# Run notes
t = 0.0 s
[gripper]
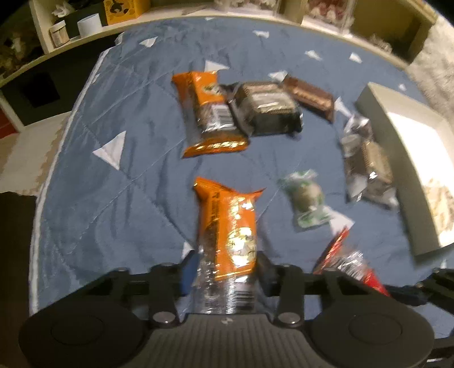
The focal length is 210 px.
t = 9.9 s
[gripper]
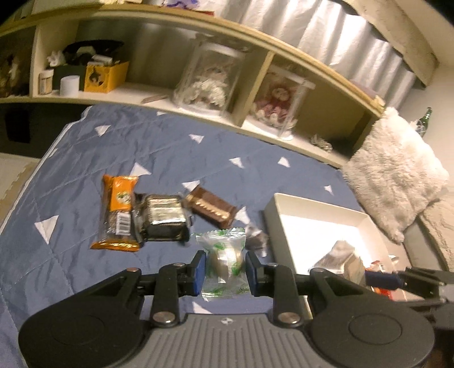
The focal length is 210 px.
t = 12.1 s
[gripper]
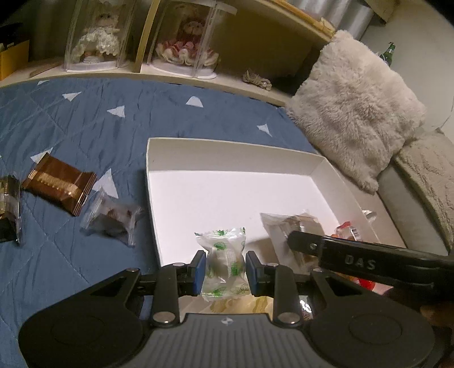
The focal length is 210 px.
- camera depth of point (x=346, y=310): 2.3 in
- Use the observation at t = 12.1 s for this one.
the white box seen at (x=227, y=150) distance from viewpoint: 11.0 in
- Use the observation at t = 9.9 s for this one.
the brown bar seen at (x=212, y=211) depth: 13.5 in
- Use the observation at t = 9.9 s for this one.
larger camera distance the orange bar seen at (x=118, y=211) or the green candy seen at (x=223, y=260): The orange bar
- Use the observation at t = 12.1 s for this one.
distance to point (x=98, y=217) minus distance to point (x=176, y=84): -9.2 in
